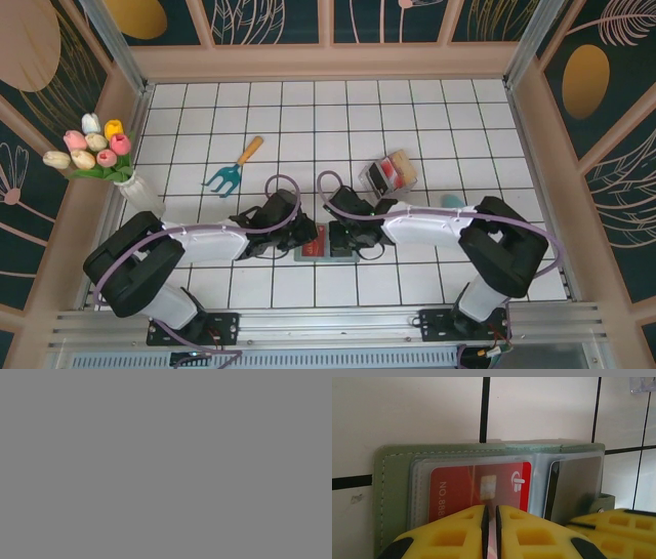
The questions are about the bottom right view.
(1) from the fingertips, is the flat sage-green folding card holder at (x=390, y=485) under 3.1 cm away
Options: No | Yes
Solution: No
